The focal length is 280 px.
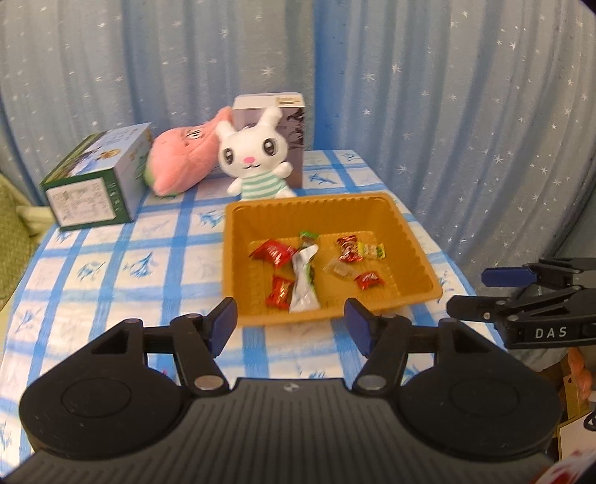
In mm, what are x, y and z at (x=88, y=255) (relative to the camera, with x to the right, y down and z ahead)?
(-383, 38, 426)

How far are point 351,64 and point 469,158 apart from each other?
1.581 ft

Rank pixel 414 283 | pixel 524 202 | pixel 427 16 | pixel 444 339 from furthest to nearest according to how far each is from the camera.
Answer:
pixel 524 202, pixel 427 16, pixel 414 283, pixel 444 339

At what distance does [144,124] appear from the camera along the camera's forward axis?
2.003 ft

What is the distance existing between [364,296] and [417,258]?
0.095 m

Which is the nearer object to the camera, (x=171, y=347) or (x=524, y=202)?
(x=171, y=347)

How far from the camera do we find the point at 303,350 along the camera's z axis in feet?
1.080

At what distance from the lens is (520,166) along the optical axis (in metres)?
0.720

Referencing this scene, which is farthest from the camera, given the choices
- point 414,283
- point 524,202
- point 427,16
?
point 524,202

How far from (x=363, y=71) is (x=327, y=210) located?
44.7 centimetres

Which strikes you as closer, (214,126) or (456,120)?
(214,126)

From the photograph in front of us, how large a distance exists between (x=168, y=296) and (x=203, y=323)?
12.69 inches

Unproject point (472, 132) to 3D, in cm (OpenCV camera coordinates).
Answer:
(55.9, -31.9, 68.2)

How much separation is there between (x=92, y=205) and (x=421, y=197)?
0.876 meters

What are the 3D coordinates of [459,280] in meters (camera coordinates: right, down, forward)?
(0.287, 0.075, 0.407)

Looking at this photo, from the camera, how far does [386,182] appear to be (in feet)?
2.613

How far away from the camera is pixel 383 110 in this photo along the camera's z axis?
0.666 meters

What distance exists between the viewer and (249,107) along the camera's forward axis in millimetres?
474

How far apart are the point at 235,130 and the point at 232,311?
0.444 meters

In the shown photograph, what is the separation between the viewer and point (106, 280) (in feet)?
1.272

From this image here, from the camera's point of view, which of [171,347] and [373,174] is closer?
[171,347]

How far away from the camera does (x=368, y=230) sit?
0.480 meters

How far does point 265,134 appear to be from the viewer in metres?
0.450
